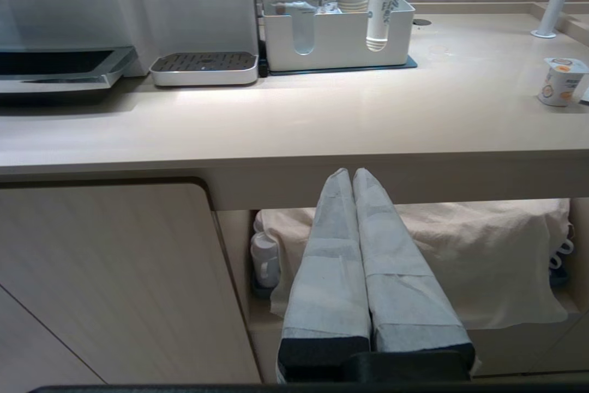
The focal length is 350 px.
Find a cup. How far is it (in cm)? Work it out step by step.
Pixel: (562, 81)
Endpoints: (558, 106), (569, 58)
Apparent size = √((569 − 558)² + (106 − 58)²) = 49 px
Physical size ≈ 7.7 cm
Depth = focal length × physical size ÷ apparent size = 350 × 7.7 ÷ 49 = 55.0 cm
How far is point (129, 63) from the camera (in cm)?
61.3
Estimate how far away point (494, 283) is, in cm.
83.8
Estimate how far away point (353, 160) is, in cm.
49.1
